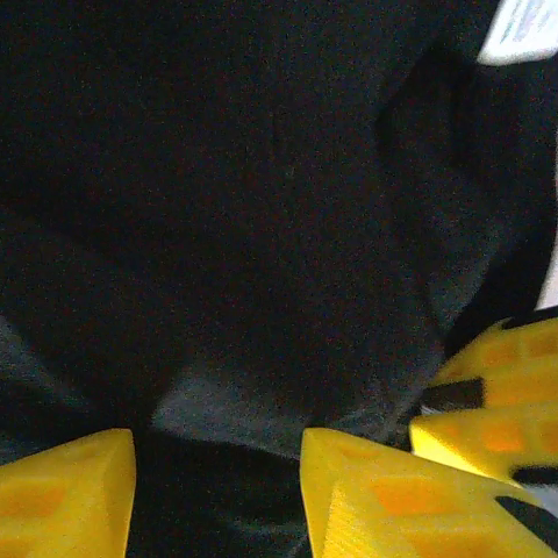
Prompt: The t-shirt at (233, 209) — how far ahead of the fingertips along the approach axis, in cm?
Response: Around 2.2 centimetres to go.

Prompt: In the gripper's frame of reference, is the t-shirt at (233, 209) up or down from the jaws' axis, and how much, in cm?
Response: It's 4.4 centimetres up in the gripper's frame.

